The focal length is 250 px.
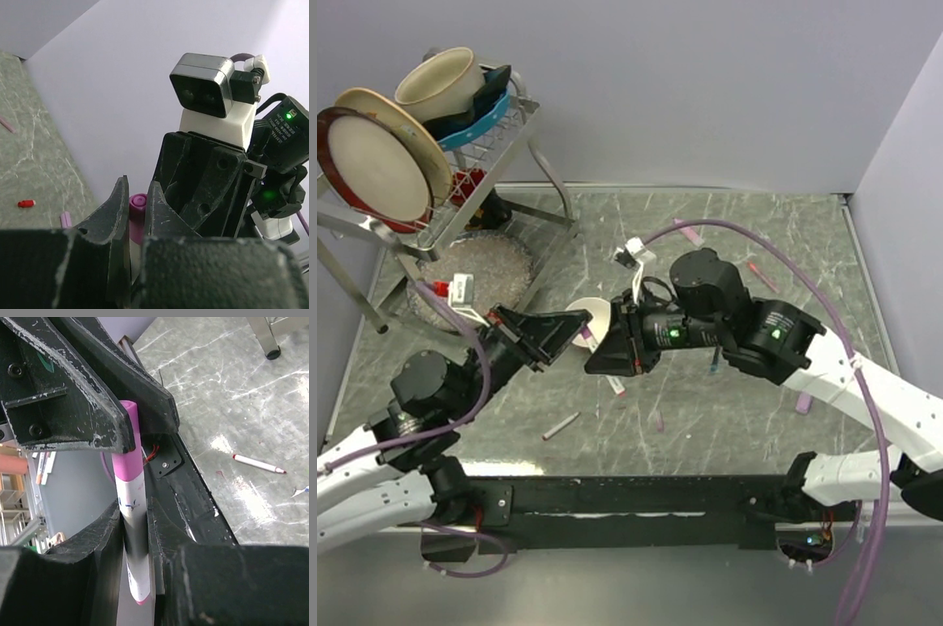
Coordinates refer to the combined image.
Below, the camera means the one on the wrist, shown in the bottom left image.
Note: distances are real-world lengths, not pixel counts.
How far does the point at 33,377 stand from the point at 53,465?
0.719 m

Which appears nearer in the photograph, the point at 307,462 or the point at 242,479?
the point at 307,462

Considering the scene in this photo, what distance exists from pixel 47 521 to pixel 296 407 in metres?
0.709

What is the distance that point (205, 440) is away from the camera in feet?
1.580

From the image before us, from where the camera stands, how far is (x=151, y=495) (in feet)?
1.751

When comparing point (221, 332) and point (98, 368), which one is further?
point (221, 332)

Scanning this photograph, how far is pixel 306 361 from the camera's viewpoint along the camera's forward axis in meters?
0.396

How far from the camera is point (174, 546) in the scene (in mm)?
78

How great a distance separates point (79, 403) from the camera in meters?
0.092

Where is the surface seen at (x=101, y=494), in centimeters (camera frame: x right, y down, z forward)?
(-13.2, 5.7, 63.3)

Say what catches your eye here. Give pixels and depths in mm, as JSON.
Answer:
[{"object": "pen", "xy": [132, 516], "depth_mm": 121}, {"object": "table", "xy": [269, 401], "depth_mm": 421}, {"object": "cap", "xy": [129, 468], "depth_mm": 107}]

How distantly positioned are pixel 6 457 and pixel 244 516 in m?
0.793

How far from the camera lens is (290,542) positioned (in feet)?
1.234

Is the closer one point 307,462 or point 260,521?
point 307,462

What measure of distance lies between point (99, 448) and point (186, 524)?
40.4 centimetres

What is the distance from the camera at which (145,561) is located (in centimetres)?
13.4

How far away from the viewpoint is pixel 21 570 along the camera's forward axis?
0.032m

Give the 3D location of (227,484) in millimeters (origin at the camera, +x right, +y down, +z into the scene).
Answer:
(127, 22, 445)
